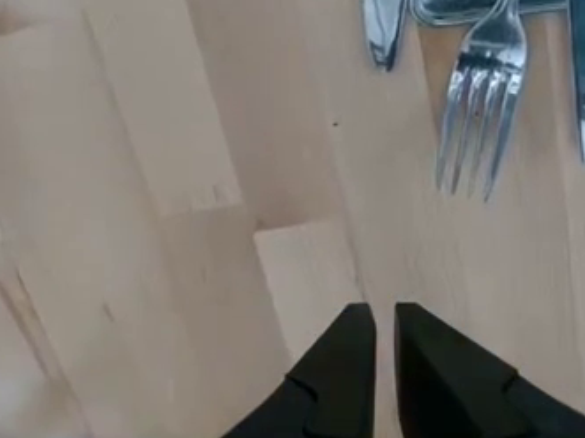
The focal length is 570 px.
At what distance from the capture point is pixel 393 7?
0.227 m

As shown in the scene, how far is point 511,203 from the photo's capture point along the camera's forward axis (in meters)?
0.242

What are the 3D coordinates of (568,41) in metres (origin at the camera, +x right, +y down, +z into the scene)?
(0.106, -0.068, 0.216)

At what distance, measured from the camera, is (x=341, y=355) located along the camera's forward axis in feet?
0.262

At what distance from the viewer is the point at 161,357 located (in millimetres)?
318

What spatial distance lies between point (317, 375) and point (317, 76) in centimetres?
19.0

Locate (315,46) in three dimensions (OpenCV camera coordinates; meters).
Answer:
(0.010, -0.072, 0.242)

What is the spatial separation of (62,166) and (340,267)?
0.146m

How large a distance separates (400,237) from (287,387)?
195mm

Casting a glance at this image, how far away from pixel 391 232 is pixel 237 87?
0.309 feet

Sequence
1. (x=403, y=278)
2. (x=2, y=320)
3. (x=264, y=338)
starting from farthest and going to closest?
(x=2, y=320)
(x=264, y=338)
(x=403, y=278)

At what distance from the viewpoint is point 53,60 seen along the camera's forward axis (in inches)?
10.84

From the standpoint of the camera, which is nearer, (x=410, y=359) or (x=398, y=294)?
(x=410, y=359)

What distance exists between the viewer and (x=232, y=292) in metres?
0.293

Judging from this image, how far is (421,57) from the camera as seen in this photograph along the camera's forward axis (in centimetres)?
23.3

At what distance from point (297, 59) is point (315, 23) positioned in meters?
0.016

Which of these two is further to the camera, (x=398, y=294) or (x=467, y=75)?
(x=398, y=294)

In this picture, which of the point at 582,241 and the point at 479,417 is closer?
the point at 479,417

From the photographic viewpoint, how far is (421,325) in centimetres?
9.2

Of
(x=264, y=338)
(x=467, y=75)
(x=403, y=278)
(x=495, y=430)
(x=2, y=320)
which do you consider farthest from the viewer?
(x=2, y=320)

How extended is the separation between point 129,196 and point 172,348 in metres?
0.086

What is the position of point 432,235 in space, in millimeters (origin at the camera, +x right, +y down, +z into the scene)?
(63, 8, 256)

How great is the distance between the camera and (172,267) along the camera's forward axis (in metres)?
0.297
